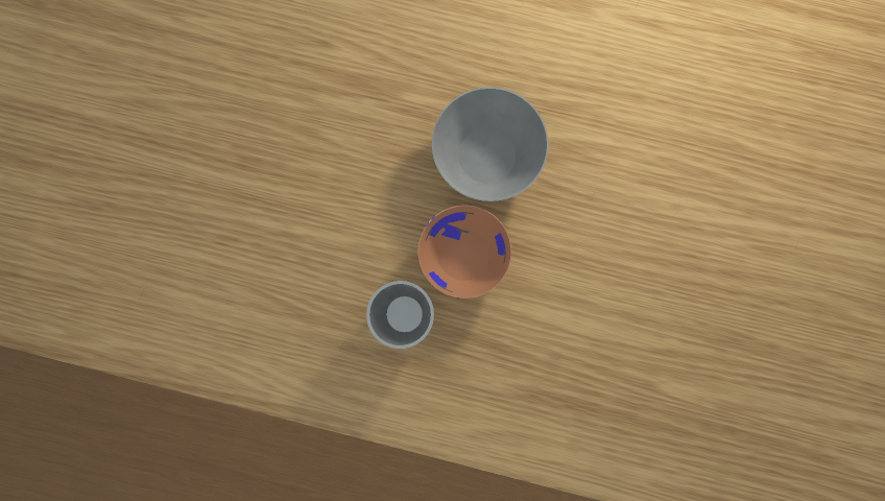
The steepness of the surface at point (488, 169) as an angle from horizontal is 0°.
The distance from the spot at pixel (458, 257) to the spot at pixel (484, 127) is 15.4 centimetres.
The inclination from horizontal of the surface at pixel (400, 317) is 0°.
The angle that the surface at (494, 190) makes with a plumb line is 34°.
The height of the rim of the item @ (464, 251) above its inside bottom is 4.1 centimetres.
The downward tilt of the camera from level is 84°.
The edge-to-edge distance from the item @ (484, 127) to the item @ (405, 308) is 10.9 centimetres.
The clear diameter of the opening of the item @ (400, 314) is 6.3 centimetres.
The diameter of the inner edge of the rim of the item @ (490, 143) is 12.2 centimetres.
